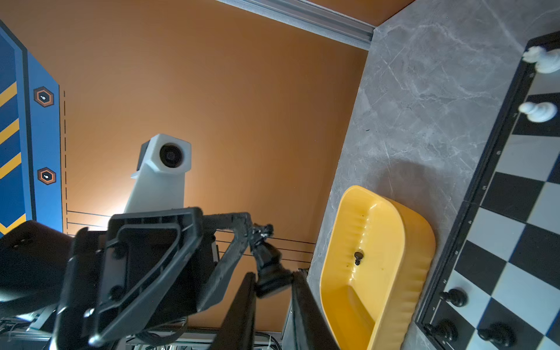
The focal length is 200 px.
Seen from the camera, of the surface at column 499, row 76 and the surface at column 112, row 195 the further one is the surface at column 112, row 195.
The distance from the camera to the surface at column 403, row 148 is 346 millimeters.
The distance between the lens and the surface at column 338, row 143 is 623 millimeters.
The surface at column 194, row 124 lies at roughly 568 millimeters from the camera.
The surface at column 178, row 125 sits 563 millimeters from the camera.
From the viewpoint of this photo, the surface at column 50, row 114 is 513 millimeters away.
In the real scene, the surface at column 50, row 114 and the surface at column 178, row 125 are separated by 317 millimeters, point to point.
